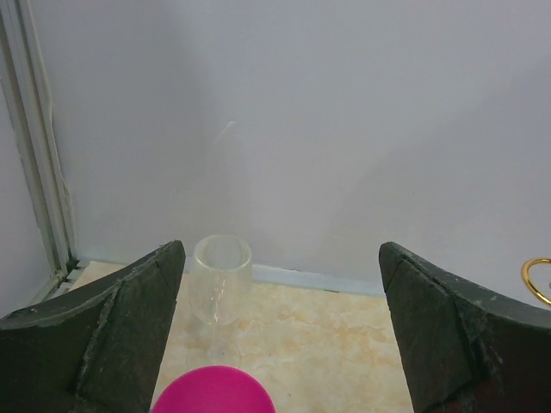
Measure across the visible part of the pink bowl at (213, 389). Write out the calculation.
Actual size ≈ 6.8 cm
Edges: (165, 389), (263, 389)
Size in pixels = 263 − 165 = 98 px
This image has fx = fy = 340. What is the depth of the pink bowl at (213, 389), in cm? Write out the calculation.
Distance = focal length × actual size / size in pixels = 340 × 6.8 / 98 = 23.6 cm
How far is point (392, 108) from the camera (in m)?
0.45
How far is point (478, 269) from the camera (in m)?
0.59
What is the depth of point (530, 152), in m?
0.47
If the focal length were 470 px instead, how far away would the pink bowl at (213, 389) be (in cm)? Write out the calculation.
Distance = focal length × actual size / size in pixels = 470 × 6.8 / 98 = 32.6 cm
